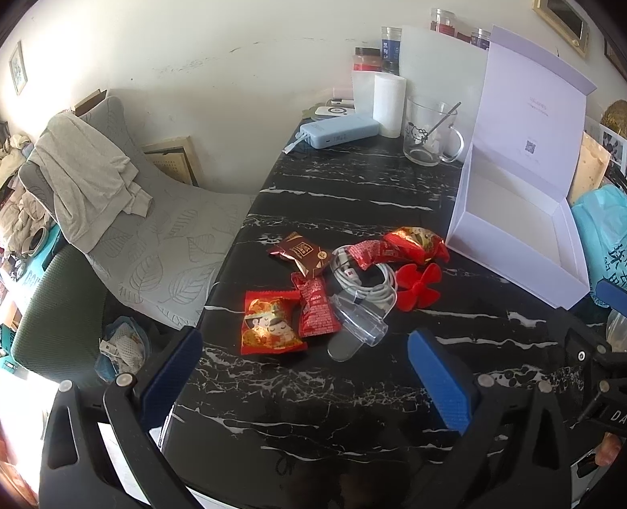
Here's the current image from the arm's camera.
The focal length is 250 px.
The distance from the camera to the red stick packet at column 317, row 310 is 20.9 centimetres.
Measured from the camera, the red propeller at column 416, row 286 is 21.5 centimetres away.
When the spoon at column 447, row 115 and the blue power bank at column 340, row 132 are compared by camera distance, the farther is the blue power bank.
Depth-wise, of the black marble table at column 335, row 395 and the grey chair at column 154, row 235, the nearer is the black marble table.
